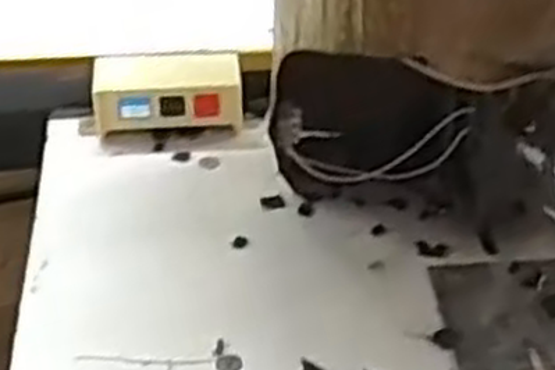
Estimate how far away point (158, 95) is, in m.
0.756
